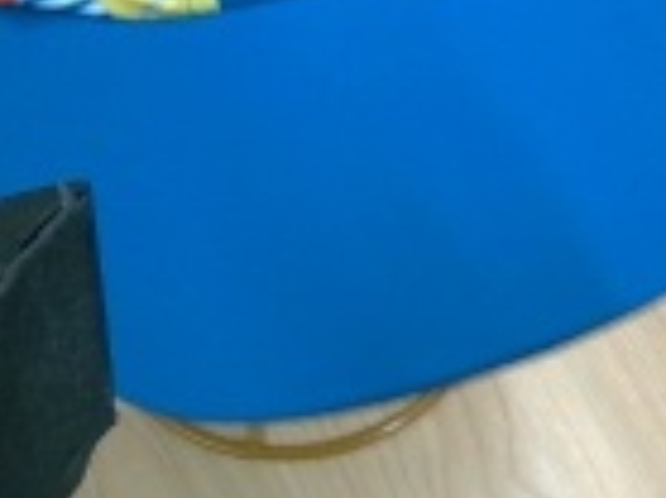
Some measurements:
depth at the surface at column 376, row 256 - 0.169 m.
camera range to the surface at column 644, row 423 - 0.390 m.
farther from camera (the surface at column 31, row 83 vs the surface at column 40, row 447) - The surface at column 31, row 83.
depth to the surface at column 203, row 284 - 0.177 m.
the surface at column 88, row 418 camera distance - 0.095 m.
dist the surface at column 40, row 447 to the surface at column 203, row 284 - 0.092 m.
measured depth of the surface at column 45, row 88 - 0.194 m.
